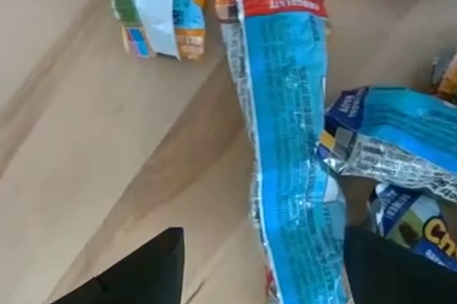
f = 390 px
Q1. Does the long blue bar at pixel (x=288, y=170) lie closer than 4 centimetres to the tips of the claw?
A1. yep

